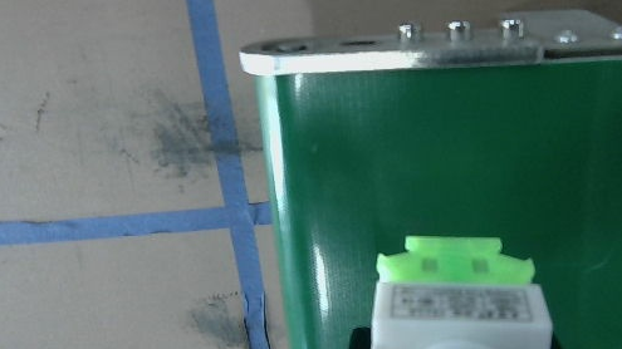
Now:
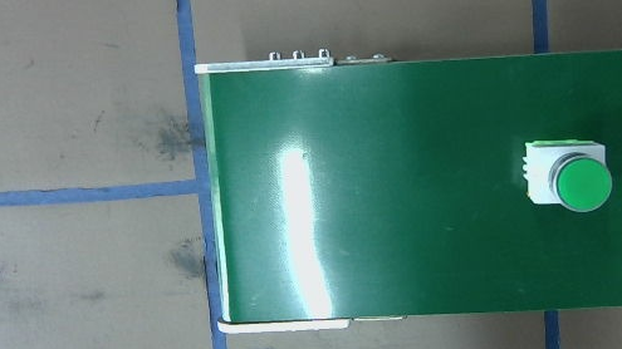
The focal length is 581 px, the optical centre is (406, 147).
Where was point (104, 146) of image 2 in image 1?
[59, 154]
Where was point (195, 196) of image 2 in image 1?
[225, 232]
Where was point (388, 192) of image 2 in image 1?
[615, 288]
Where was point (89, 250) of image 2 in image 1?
[56, 312]
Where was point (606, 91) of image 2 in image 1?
out of view
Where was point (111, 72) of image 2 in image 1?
[53, 23]
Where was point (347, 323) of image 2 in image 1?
out of view
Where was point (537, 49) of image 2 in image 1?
out of view
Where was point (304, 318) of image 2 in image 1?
out of view
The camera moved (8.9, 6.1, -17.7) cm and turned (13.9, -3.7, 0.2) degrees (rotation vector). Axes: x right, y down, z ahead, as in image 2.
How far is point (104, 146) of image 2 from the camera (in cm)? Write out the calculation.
Same point in image 1: (59, 154)
Lens distortion: small
Without the rotation = (59, 154) rotated by (-13.9, 3.7, -0.2) degrees = (98, 297)
Shift in y = 297 - 146 = 151 px
Pixels from centre = 297 - 147 = 150 px
Depth = (focal length · move down - pixels from centre · move ahead) / shift = (581 · 6.1 - 150 · (-17.7)) / 151 = (3544.1 - (-2655)) / 151 = 6199.1 / 151 = 41.1 cm
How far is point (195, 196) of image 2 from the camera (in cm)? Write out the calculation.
Same point in image 1: (225, 232)
Lens distortion: small
Without the rotation = (225, 232) rotated by (-13.9, 3.7, -0.2) degrees = (255, 382)
Shift in y = 382 - 196 = 186 px
Pixels from centre = 382 - 147 = 235 px
Depth = (focal length · move down - pixels from centre · move ahead) / shift = (581 · 6.1 - 235 · (-17.7)) / 186 = (3544.1 - (-4159.5)) / 186 = 7703.6 / 186 = 41.4 cm
